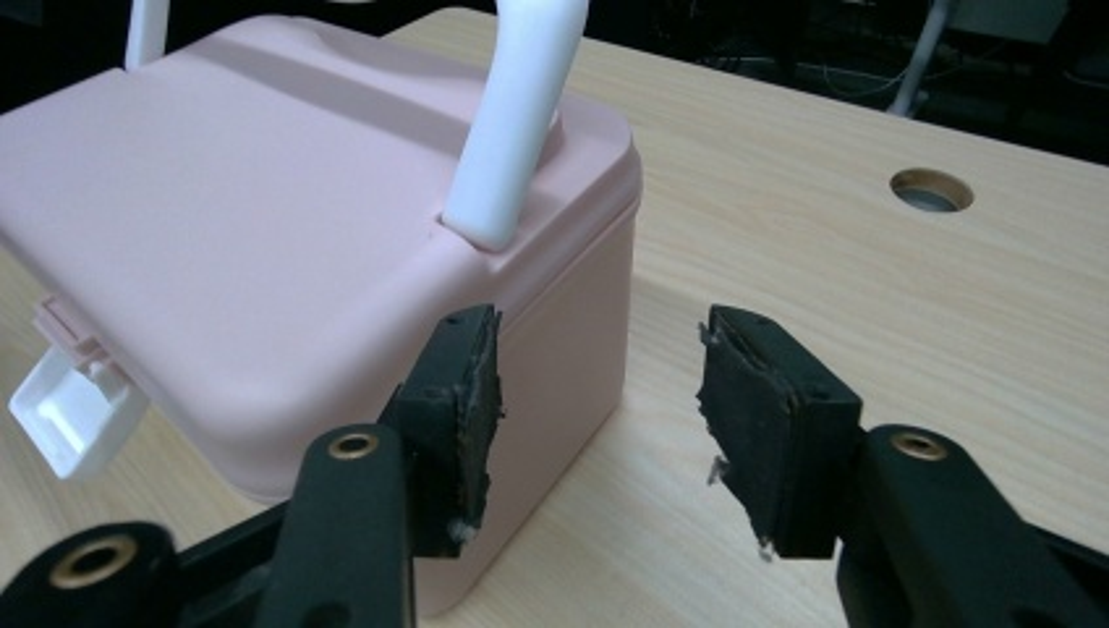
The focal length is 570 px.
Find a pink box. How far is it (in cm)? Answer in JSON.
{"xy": [226, 179], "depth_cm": 17.2}
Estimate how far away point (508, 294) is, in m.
0.160
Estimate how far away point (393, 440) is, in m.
0.068
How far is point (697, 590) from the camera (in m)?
0.223
